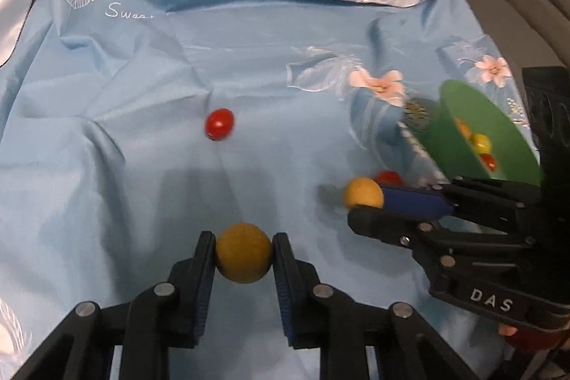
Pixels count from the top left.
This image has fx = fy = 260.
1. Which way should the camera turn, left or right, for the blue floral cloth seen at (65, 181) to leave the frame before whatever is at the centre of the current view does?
right
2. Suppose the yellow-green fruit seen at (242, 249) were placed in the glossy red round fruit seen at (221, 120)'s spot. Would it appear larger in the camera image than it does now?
no
